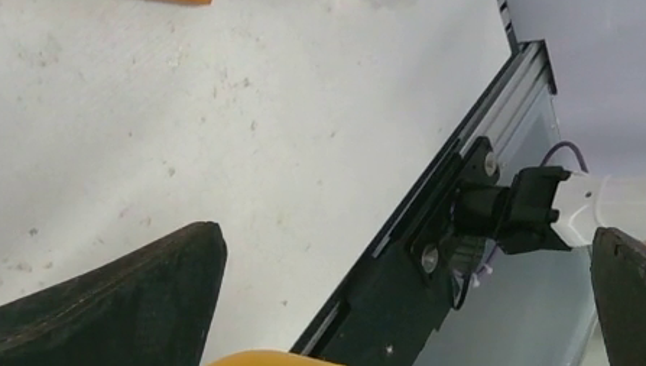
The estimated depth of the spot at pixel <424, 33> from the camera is 652 mm.
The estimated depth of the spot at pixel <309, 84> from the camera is 540 mm.
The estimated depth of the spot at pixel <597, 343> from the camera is 1134 mm.
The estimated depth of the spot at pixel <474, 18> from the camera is 724 mm.
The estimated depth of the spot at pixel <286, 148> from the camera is 526 mm.
